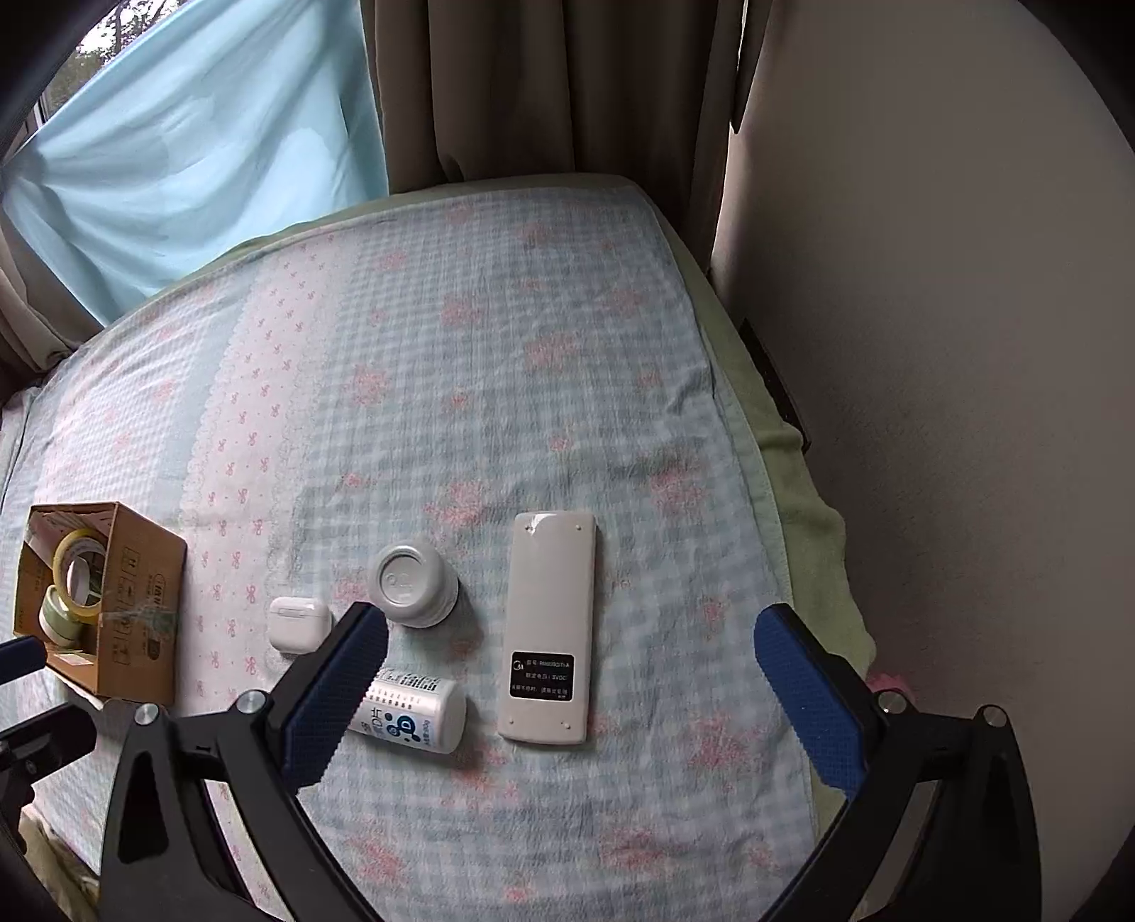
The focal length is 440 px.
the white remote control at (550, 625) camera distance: 27.0 cm.
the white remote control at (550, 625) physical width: 5.7 cm.
